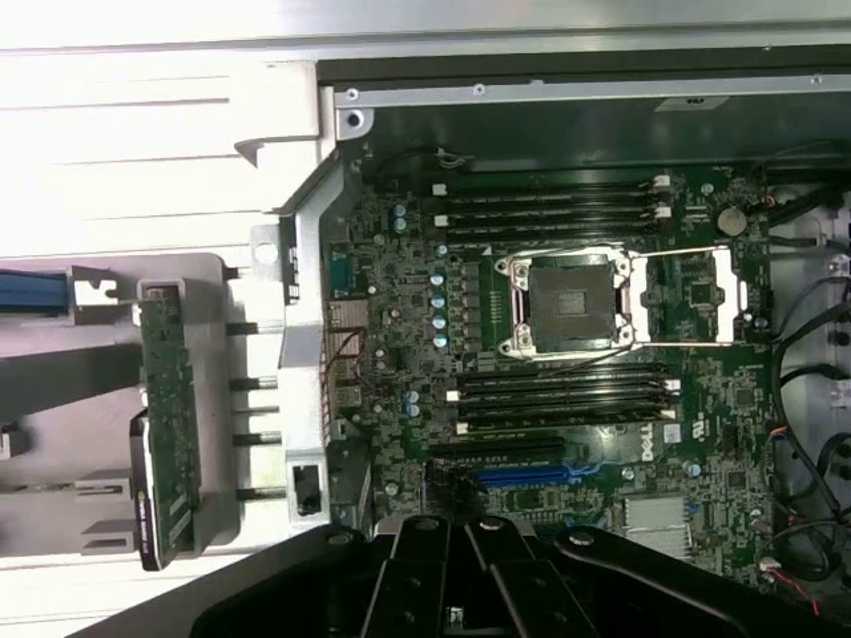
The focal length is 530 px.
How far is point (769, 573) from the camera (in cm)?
36.8
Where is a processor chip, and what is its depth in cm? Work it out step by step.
Pixel: (572, 299)
Endpoints: (529, 310), (615, 306)
Apparent span = √((615 − 529)² + (310 − 306)²) = 86 px
Actual span ≈ 5.9 cm
Depth = focal length × actual span / apparent span = 530 × 5.9 / 86 = 36.4 cm
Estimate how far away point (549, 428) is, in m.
0.358
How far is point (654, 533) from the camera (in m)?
0.360
